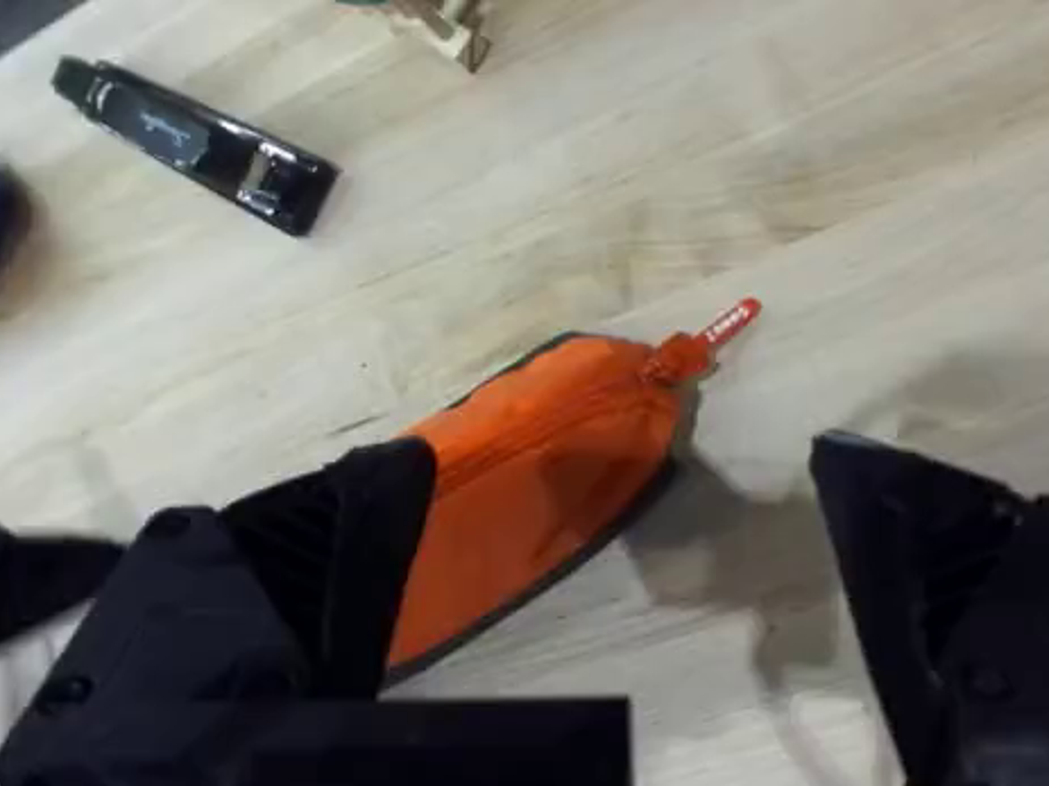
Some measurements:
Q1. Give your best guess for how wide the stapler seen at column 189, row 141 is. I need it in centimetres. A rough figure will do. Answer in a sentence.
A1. The width across the stapler seen at column 189, row 141 works out to 3 centimetres.

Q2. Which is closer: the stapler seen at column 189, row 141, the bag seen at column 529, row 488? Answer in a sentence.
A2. In the depth comparison of the stapler seen at column 189, row 141 and the bag seen at column 529, row 488, the closer one is the bag.

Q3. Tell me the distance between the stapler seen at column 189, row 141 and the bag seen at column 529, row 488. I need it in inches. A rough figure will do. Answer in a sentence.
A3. The real-world distance between the stapler seen at column 189, row 141 and the bag seen at column 529, row 488 is approximately 9 inches.

